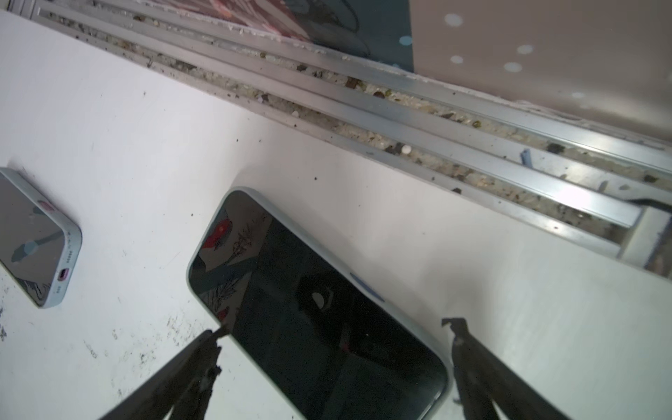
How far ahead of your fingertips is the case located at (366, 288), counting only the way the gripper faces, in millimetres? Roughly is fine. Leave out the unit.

27

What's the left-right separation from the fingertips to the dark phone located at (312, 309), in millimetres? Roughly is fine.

10 to the left

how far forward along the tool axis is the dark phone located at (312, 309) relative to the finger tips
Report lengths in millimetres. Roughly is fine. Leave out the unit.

27

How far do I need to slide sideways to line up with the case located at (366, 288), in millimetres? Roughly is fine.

17 to the right

